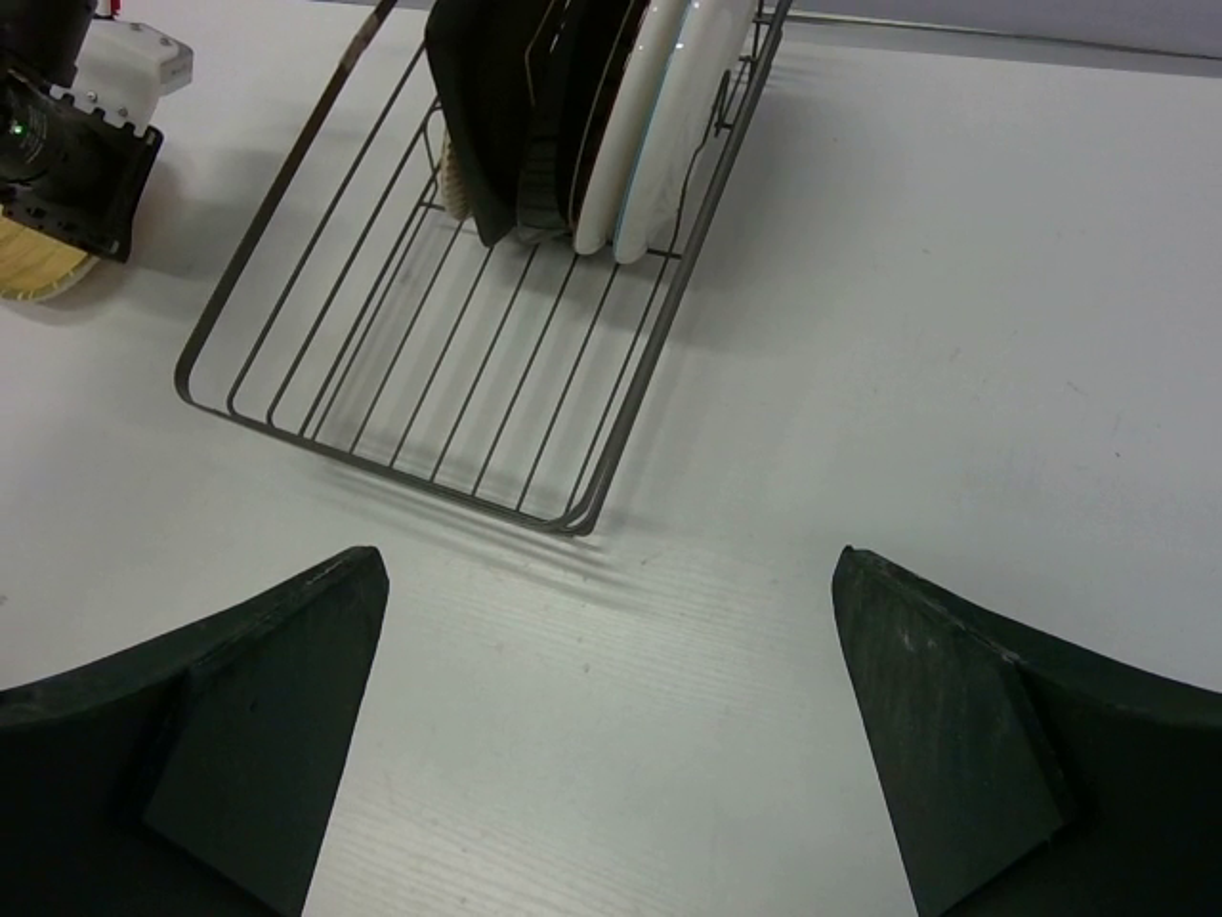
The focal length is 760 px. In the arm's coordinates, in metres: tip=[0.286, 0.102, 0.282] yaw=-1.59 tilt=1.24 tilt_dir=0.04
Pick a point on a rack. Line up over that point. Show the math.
Rack: pixel (384, 383)
Where the gripper would land: (703, 684)
Error right in the image: about -0.207 m
Error up in the image: about 0.199 m
Image right, in the arm's axes = (cos(yaw), sin(yaw)) = (cos(-1.59), sin(-1.59)) = (-0.019, -1.000)
Image up, in the arm's axes = (-sin(yaw), cos(yaw)) = (1.000, -0.019)
Move = error right * image right + error up * image up = -0.207 * (-0.019, -1.000) + 0.199 * (1.000, -0.019) = (0.203, 0.203) m
Target = tip + move = (0.286, 0.102) + (0.203, 0.203) = (0.489, 0.305) m
Distance to move = sqrt(0.203^2 + 0.203^2) = 0.287 m
Lined up to begin with (within 0.02 m)? 0.287 >= 0.02, so no
